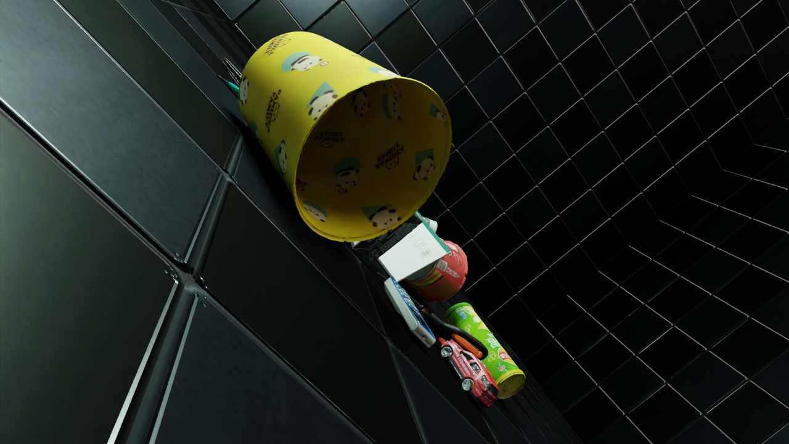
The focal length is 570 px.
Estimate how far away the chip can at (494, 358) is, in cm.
117.4
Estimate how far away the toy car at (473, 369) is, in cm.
86.5
